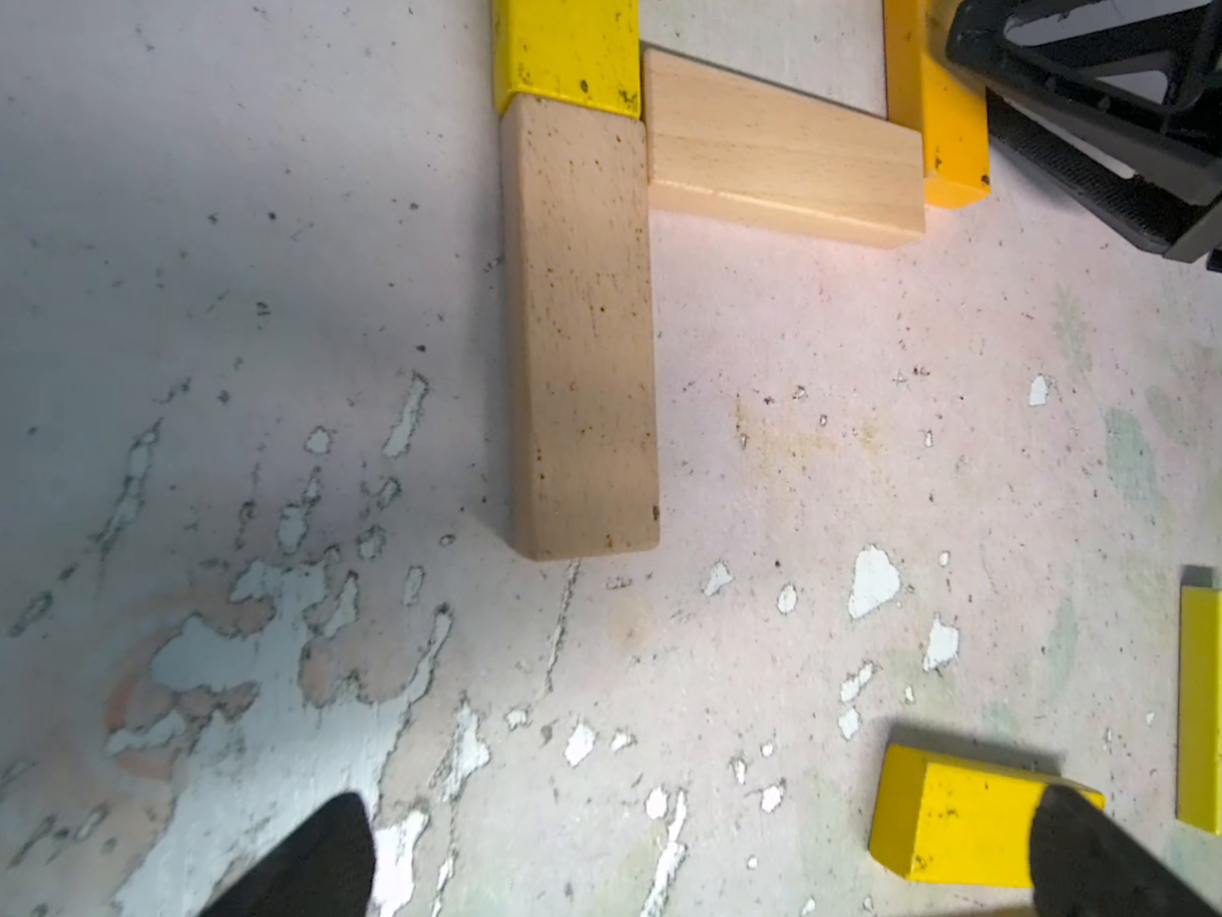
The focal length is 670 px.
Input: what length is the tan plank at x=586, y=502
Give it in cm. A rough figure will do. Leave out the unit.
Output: 9
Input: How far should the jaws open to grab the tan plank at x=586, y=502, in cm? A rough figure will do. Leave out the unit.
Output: 3
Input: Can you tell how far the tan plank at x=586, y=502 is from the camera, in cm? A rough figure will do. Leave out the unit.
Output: 14
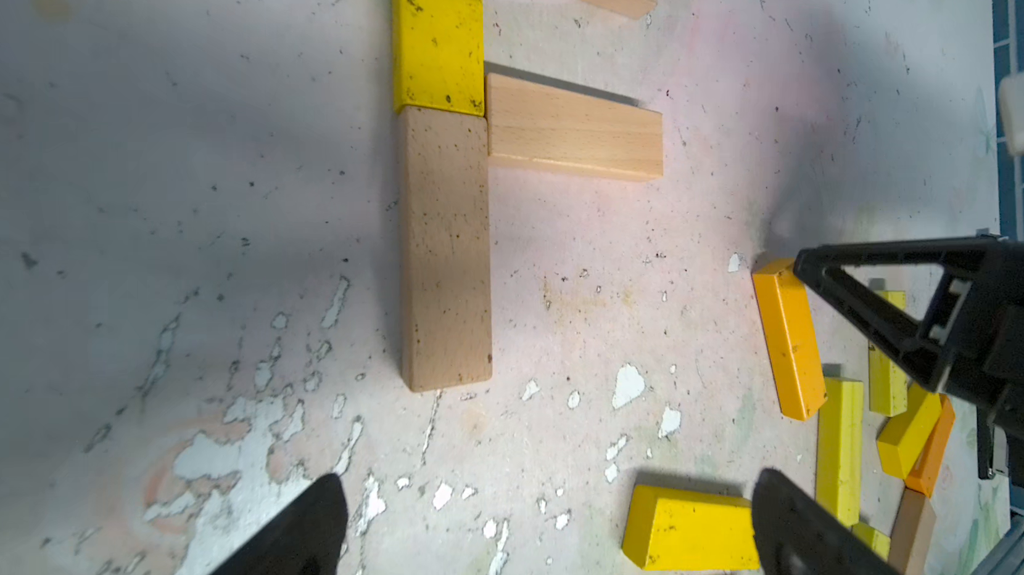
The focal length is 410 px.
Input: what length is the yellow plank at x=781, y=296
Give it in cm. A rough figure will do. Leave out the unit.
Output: 9
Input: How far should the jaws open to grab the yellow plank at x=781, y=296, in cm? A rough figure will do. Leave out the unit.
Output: 3
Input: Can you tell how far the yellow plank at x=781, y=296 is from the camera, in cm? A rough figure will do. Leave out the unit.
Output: 24
